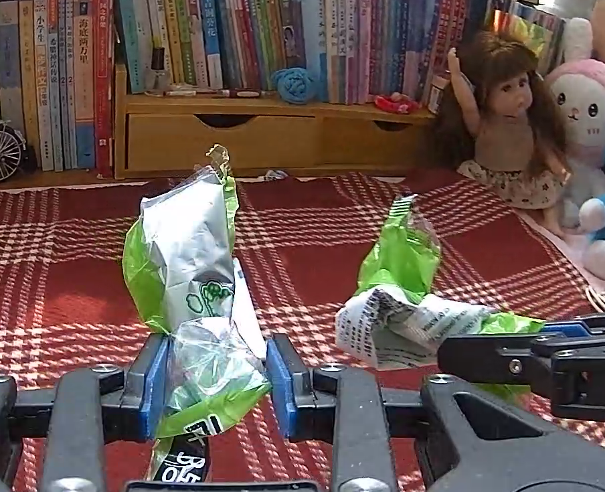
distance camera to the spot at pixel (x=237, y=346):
14.2 cm
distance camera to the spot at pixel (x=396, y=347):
20.3 cm
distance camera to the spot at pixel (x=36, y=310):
32.4 cm
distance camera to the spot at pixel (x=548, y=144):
61.5 cm
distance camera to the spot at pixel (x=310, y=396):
10.5 cm
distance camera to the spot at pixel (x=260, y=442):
27.9 cm
